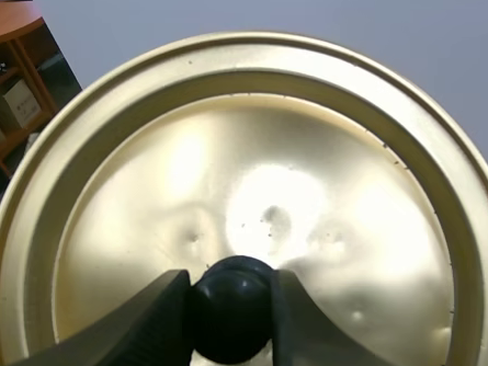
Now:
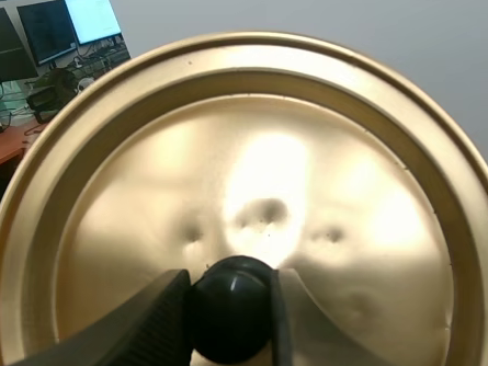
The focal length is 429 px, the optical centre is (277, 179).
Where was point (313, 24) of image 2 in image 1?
out of view
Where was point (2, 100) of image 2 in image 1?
out of view
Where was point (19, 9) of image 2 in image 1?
out of view
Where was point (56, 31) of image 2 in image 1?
out of view
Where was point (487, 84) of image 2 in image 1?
out of view
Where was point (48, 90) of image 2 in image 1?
out of view
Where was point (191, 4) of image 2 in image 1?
out of view
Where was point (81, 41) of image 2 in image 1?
out of view
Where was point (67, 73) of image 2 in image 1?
out of view
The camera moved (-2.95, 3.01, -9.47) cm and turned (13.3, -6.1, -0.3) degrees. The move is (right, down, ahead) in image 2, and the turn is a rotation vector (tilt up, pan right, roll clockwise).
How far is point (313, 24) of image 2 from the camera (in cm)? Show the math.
In image 1: out of view, so can't triangulate
Estimated depth ≈ 49.5 cm
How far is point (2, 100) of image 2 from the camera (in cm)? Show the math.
In image 1: out of view, so can't triangulate
Estimated depth ≈ 245.7 cm
